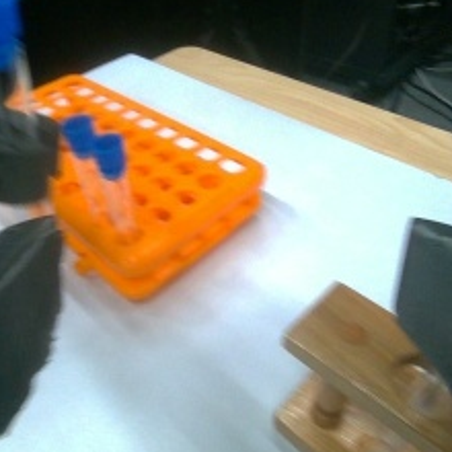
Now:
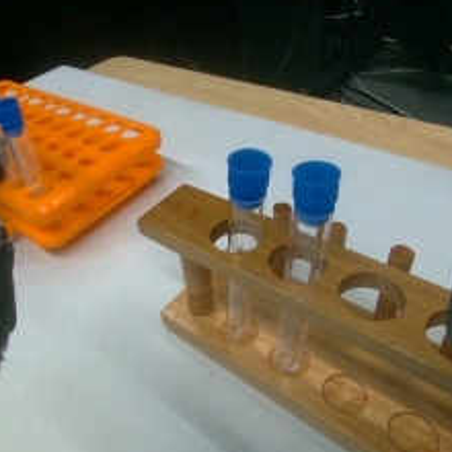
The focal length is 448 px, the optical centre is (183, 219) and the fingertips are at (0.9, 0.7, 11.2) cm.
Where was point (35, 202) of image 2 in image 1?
[126, 249]
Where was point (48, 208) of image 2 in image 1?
[140, 259]
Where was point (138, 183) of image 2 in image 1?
[233, 224]
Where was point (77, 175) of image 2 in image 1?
[172, 216]
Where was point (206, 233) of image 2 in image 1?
[385, 374]
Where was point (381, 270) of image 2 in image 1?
out of view
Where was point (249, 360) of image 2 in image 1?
out of view
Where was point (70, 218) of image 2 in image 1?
[160, 266]
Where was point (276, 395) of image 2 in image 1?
out of view
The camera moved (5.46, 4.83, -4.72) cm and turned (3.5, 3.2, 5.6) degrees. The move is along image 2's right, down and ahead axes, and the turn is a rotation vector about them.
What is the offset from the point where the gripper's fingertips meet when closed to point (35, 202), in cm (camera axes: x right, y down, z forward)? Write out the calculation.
In image 1: (126, 249)
Lens distortion: small
Corrected for the turn = (126, 249) rotated by (-3.5, -3.2, -5.6) degrees = (105, 284)
Parallax in y = 284 - 202 = 82 px
Pixels from centre = 284 - 219 = 65 px
Depth = (focal length * move down - pixels from centre * move ahead) / parallax = (448 * 4.83 - 65 * (-4.72)) / 82 = (2163.84 - (-306.8)) / 82 = 2470.64 / 82 = 30.1 cm
Right of the camera = (x - centre x) * depth / focal length = (35 - 183) * 30.1 / 448 = -9.9 cm
Down from the camera = (y - centre y) * depth / focal length = (202 - 219) * 30.1 / 448 = -1.1 cm
Offset = (right, down, depth) - fingertips = (-9.9, -1.1, 30.1) - (0.9, 0.7, 11.2) = (-10.8, -1.8, 18.9) cm
Between the fingers? no
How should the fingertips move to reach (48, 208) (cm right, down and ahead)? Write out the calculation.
In image 1: (140, 259)
Lens distortion: small
Corrected for the turn = (140, 259) rotated by (-3.5, -3.2, -5.6) degrees = (120, 292)
Parallax in y = 292 - 208 = 84 px
Pixels from centre = 292 - 219 = 73 px
Depth = (focal length * move down - pixels from centre * move ahead) / parallax = (448 * 4.83 - 73 * (-4.72)) / 84 = (2163.84 - (-344.56)) / 84 = 2508.4 / 84 = 29.9 cm
Right of the camera = (x - centre x) * depth / focal length = (48 - 183) * 29.9 / 448 = -9.0 cm
Down from the camera = (y - centre y) * depth / focal length = (208 - 219) * 29.9 / 448 = -0.7 cm
Offset = (right, down, depth) - fingertips = (-9.0, -0.7, 29.9) - (0.9, 0.7, 11.2) = (-9.9, -1.4, 18.7) cm
Between the fingers? no
